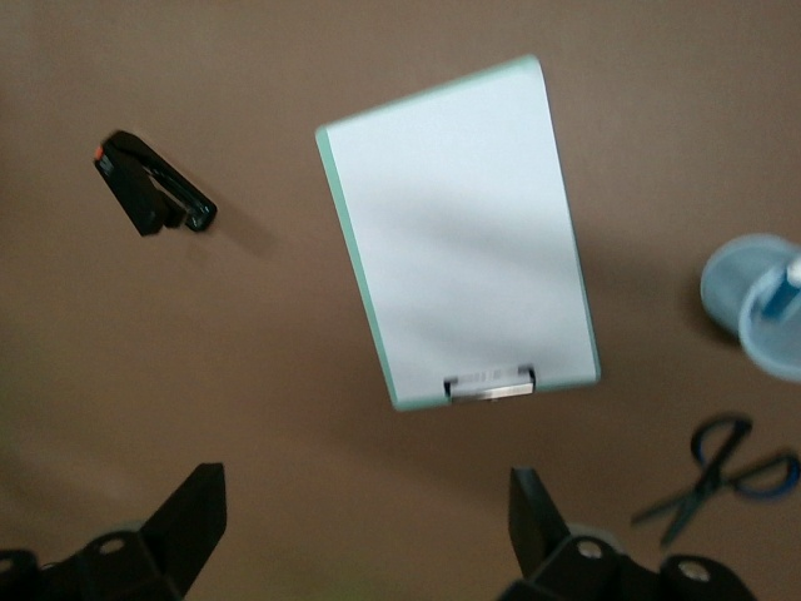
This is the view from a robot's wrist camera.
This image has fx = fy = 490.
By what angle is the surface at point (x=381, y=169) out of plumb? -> 90 degrees
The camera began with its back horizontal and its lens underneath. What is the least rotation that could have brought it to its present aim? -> 21 degrees
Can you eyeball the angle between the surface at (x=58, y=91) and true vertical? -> 90 degrees
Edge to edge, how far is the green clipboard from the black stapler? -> 0.13 m
